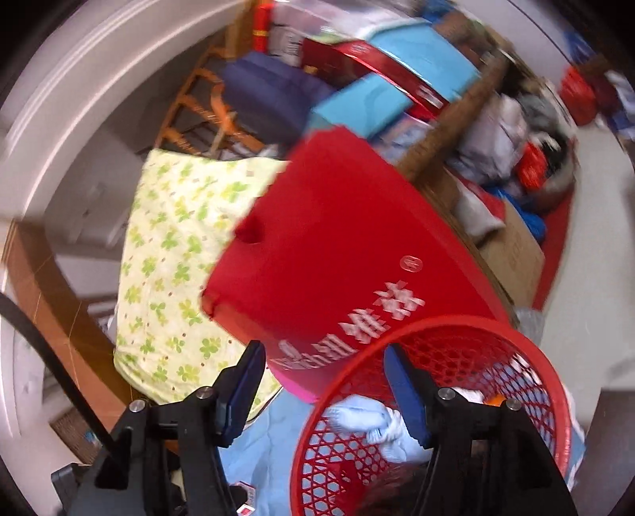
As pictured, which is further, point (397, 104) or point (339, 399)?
point (397, 104)

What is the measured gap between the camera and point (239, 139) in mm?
1278

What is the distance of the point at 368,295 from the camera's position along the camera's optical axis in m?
0.23

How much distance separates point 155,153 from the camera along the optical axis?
1.12 meters

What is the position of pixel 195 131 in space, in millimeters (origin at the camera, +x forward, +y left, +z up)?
(1403, 940, 1102)

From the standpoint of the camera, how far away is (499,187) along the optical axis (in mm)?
767

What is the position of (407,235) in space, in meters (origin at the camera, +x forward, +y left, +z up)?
(0.204, -0.076, 0.039)

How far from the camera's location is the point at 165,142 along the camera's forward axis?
1218 mm

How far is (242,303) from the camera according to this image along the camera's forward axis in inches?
10.53

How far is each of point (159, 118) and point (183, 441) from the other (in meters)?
4.05

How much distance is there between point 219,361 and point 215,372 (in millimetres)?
68

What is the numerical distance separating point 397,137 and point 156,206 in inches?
51.44

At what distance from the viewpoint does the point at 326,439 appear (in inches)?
9.25

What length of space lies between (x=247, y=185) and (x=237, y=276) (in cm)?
54.1

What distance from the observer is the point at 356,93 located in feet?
1.38

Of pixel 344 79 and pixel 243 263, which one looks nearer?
pixel 243 263

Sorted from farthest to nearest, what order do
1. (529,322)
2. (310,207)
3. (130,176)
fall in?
1. (130,176)
2. (529,322)
3. (310,207)
